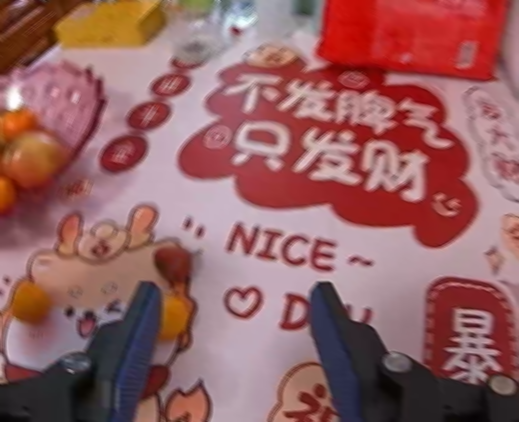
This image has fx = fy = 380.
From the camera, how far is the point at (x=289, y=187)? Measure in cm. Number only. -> 36.1
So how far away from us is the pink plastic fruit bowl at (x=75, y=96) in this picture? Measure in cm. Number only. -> 39.4
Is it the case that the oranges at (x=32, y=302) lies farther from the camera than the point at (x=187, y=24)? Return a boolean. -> False
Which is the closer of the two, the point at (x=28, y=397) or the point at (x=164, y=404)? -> point at (x=28, y=397)
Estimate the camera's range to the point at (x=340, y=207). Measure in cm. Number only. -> 34.6
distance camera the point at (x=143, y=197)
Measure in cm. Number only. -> 35.4
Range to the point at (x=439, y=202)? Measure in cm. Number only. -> 34.9
